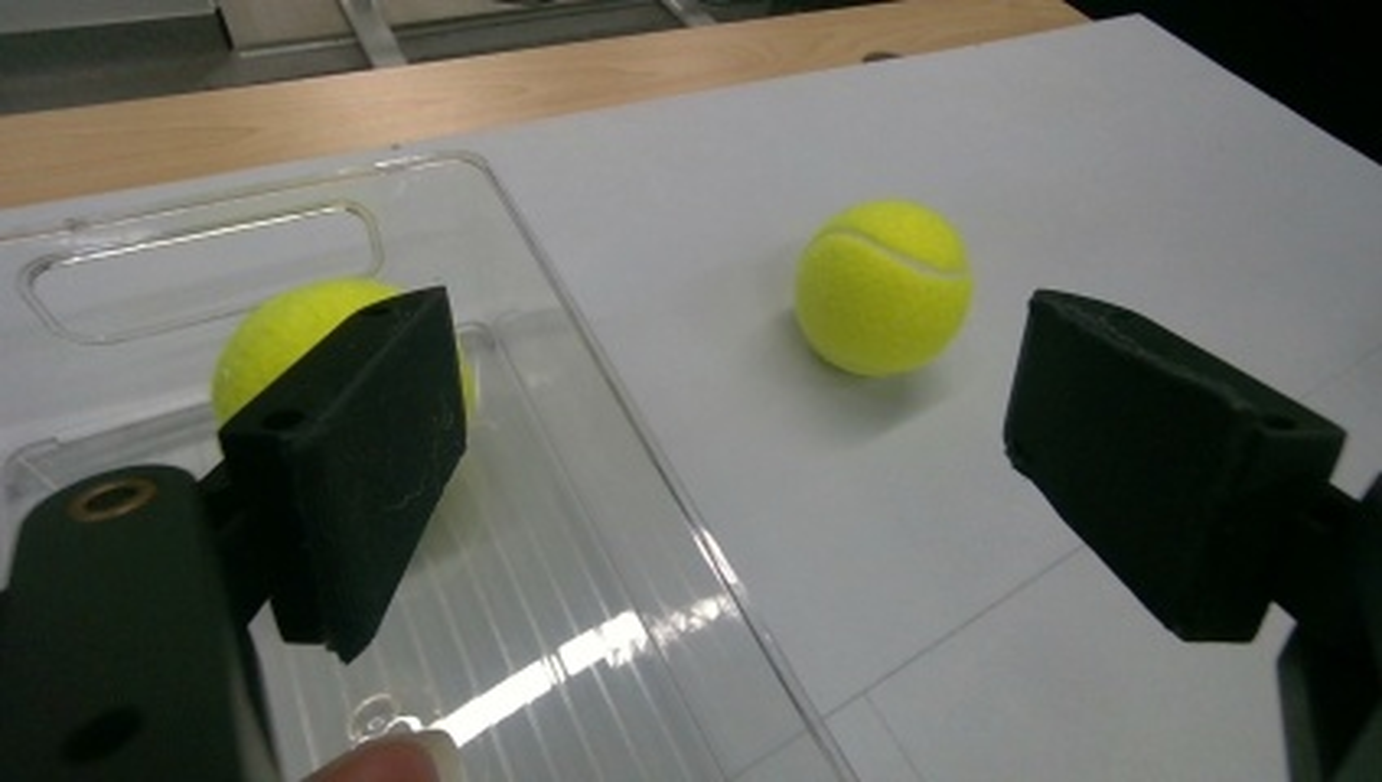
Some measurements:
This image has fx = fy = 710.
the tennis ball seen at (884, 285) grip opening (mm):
61
